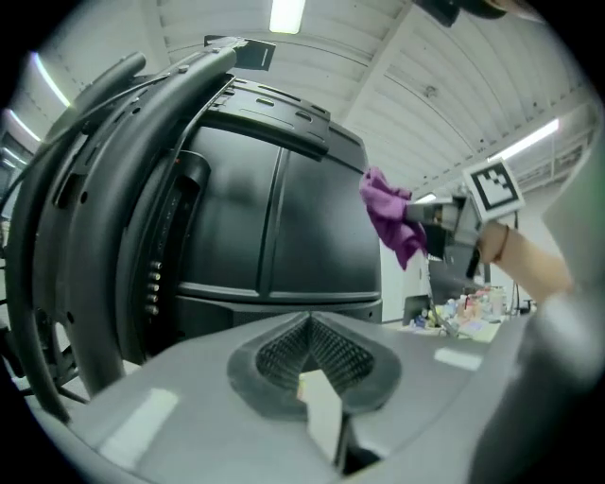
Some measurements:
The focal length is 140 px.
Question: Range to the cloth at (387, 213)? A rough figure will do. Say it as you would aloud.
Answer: one hundred ninety-seven millimetres

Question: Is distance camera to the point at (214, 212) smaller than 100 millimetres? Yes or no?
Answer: no

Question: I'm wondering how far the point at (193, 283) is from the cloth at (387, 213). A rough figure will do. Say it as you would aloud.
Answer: two hundred ninety-eight millimetres

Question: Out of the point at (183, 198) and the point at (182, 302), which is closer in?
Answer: the point at (182, 302)

